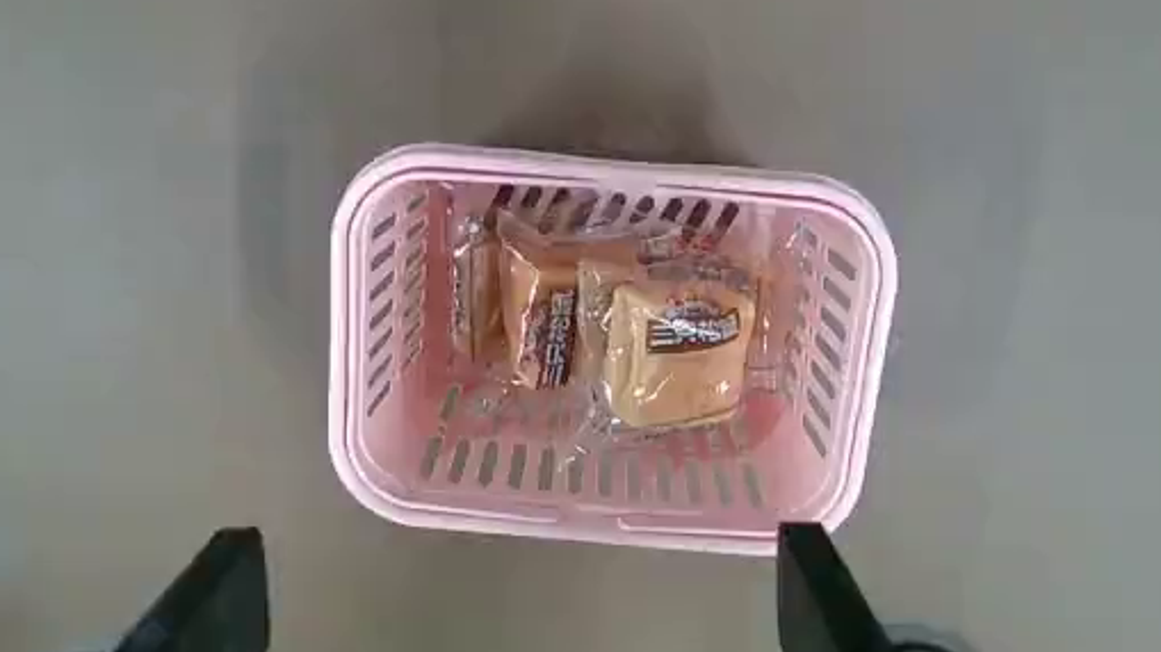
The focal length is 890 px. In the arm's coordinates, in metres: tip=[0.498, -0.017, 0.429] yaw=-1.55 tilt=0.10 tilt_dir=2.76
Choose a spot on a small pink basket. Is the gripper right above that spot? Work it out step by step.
Small pink basket: pixel (425, 454)
Going straight down, the gripper lands at: (591, 170)
Offset right in the image: about -0.093 m
Offset up in the image: about -0.150 m
Image right, in the arm's axes = (cos(yaw), sin(yaw)) = (cos(-1.55), sin(-1.55)) = (0.021, -1.000)
Image up, in the arm's axes = (-sin(yaw), cos(yaw)) = (1.000, 0.021)
Move = offset right * image right + offset up * image up = -0.093 * (0.021, -1.000) + (-0.150) * (1.000, 0.021) = (-0.152, 0.090) m
New position = tip + move = (0.498, -0.017) + (-0.152, 0.090) = (0.346, 0.073) m
Length of the move = sqrt((-0.152)^2 + 0.090^2) = 0.177 m
Lined up (within 0.02 m)? 0.177 >= 0.02, so no
